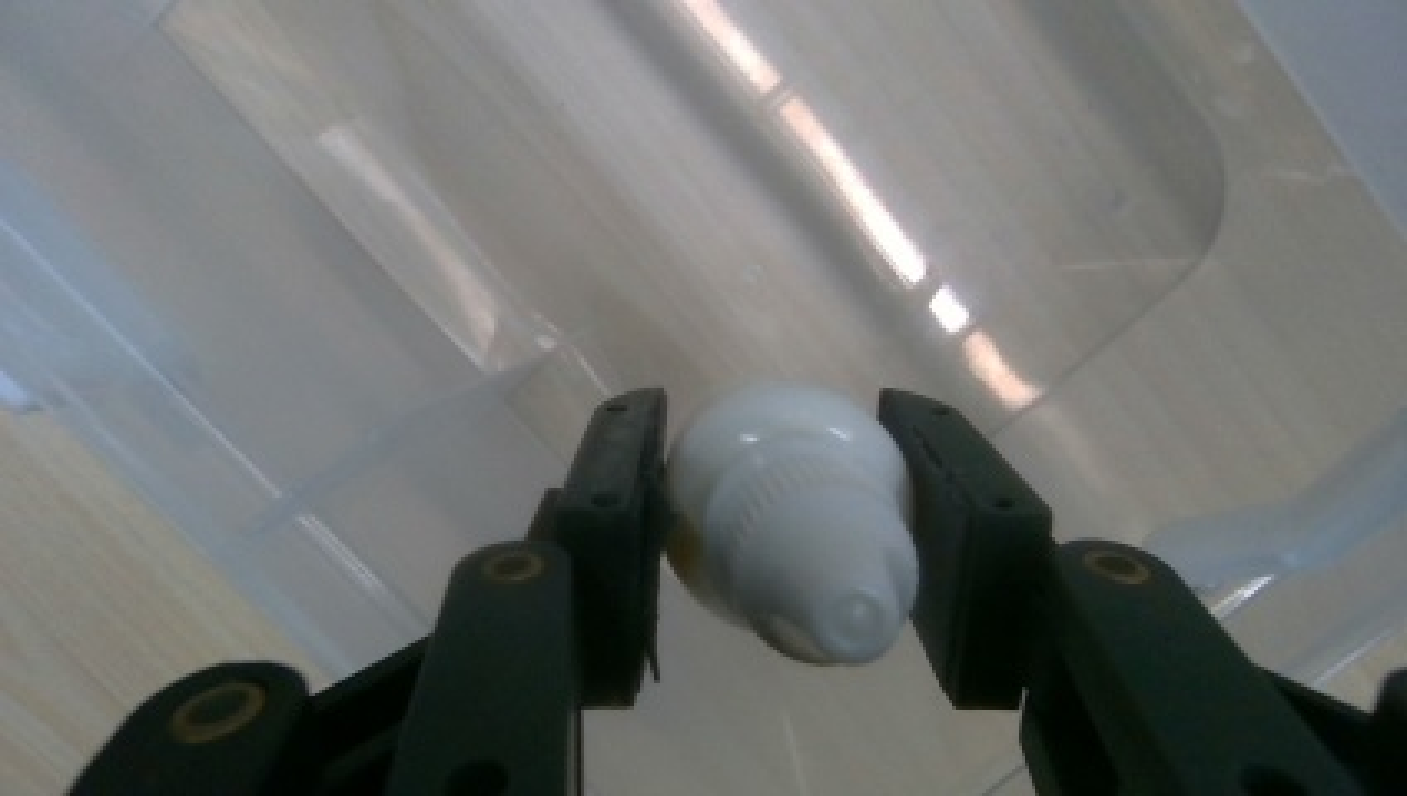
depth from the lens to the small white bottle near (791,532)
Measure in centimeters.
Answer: around 7.4 cm
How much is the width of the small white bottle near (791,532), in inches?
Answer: around 1.1 in
